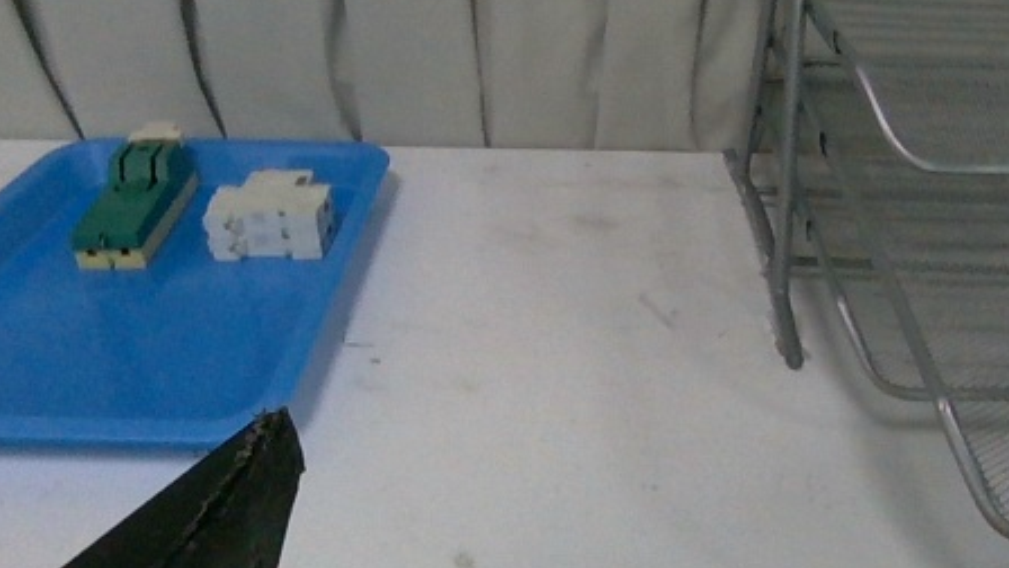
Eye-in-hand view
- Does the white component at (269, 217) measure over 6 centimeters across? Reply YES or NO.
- YES
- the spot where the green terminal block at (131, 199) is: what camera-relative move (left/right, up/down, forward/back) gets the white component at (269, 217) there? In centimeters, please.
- 10.2 centimeters to the left, then 1.3 centimeters up, then 2.6 centimeters forward
